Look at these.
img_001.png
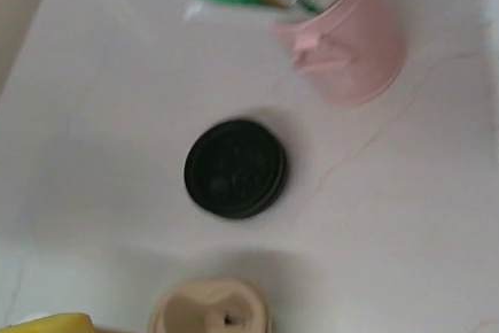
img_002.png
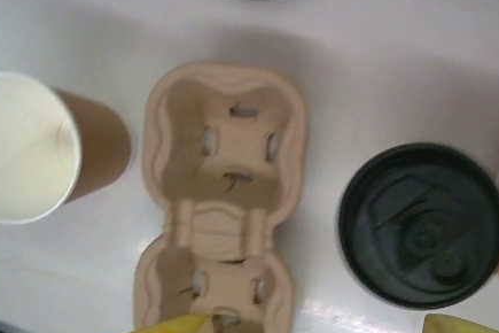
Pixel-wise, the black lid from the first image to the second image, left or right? right
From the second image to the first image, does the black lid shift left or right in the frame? left
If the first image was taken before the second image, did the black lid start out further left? yes
